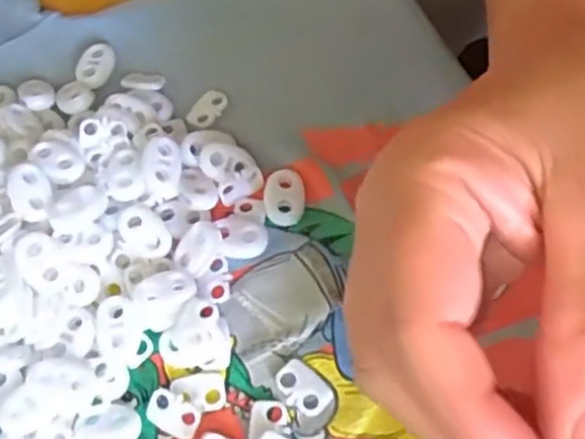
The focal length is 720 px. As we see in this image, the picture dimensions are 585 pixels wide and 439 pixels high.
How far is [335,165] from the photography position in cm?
27.6

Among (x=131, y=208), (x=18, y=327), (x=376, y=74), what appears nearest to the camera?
(x=18, y=327)

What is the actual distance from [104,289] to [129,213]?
0.03m

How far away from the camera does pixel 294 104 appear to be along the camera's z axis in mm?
291

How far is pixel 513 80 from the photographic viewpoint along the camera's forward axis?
6.76 inches

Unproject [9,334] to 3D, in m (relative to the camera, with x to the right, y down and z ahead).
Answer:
(-0.096, 0.039, 0.240)

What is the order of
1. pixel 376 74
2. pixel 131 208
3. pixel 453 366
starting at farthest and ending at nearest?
1. pixel 376 74
2. pixel 131 208
3. pixel 453 366

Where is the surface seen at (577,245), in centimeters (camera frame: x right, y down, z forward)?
(6.0, 0.5, 15.9)

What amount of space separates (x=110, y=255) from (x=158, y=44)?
10.4cm

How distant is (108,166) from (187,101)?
0.05m

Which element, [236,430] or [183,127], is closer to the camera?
[236,430]

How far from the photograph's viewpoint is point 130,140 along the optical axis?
27.7cm

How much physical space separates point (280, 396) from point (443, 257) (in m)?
0.11

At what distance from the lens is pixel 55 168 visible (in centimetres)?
26.2

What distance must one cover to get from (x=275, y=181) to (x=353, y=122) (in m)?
0.04

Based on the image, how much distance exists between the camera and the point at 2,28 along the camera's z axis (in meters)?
0.32

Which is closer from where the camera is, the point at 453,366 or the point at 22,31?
the point at 453,366

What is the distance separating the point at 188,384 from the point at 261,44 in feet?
0.49

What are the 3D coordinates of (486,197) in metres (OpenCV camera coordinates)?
(0.042, -0.005, 0.162)

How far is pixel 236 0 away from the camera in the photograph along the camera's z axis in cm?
32.0

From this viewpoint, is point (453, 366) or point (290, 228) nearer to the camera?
point (453, 366)

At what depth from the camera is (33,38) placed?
0.32 metres

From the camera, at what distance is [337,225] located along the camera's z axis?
10.58 inches
